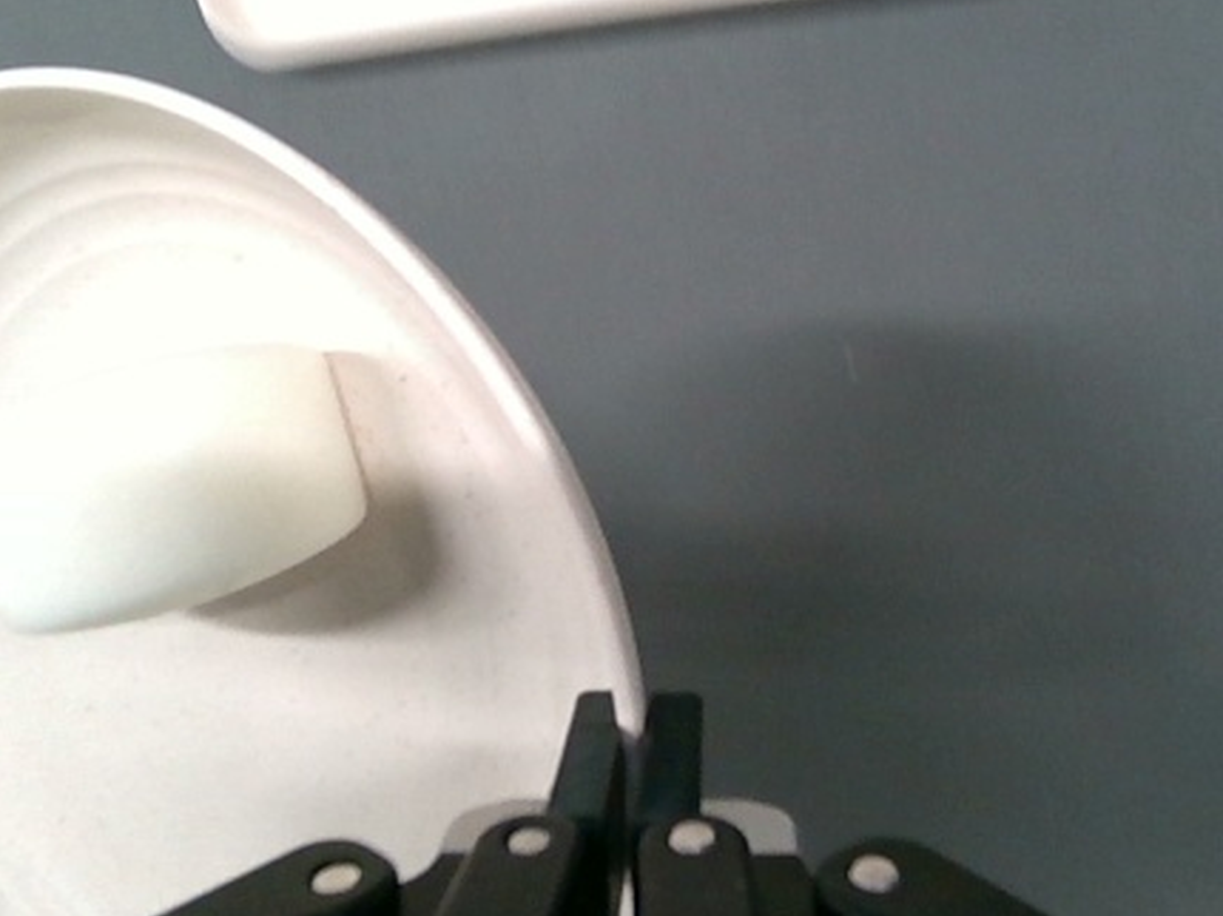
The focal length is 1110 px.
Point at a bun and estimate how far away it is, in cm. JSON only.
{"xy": [157, 482], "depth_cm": 16.1}
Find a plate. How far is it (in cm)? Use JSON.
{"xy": [112, 837], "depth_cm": 21.8}
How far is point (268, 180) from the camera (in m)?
0.172
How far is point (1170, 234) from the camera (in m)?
0.288
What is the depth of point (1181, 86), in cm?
28.3
